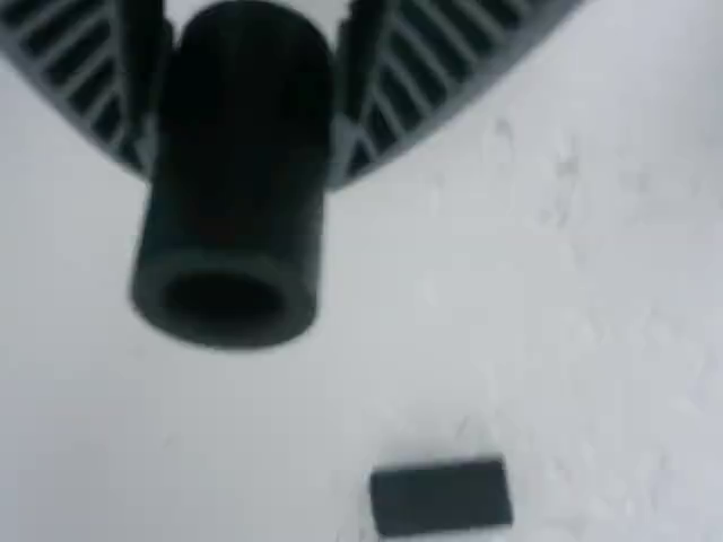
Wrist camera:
Check the photo: how much farther is the surface at <638, 431> than the black sleeve at <232, 192>, in millimetres?
212
How far is the surface at <280, 146> from where the picture was taken, in millimetres?
62
Camera distance of the surface at <517, 216>, in millimetres?
281
